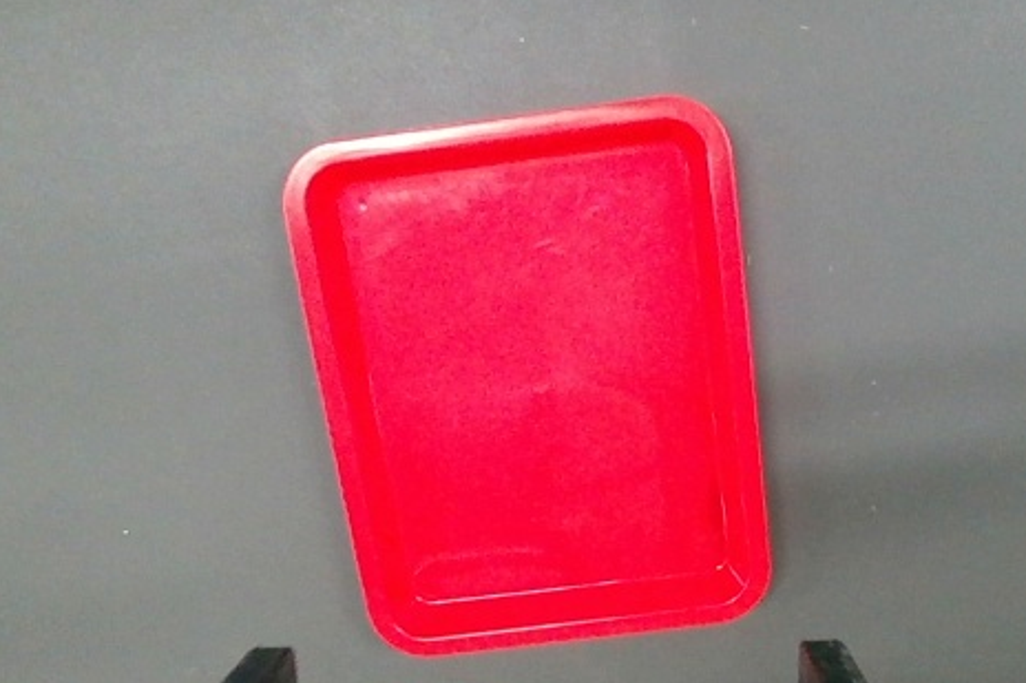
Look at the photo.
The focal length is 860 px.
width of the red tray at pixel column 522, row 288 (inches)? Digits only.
10.5

